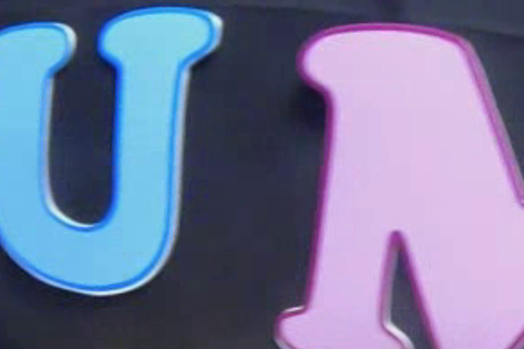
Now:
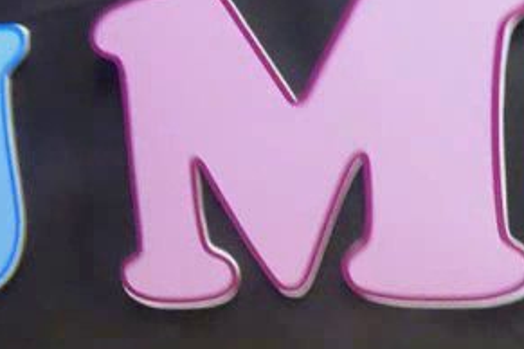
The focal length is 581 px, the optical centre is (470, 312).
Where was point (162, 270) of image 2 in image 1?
[325, 332]
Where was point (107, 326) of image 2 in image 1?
out of view
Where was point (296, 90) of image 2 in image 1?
out of view
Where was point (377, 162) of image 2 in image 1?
out of view
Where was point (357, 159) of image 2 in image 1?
out of view
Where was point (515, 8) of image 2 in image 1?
out of view
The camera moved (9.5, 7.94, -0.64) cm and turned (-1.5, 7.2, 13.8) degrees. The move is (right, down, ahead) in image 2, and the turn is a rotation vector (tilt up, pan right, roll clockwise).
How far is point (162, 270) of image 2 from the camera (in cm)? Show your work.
Same point in image 1: (325, 332)
Lens distortion: too large to triangulate
Estimated depth ≈ 44.8 cm
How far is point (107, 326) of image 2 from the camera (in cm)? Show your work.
Same point in image 1: out of view, so can't triangulate
Estimated depth ≈ 48.1 cm
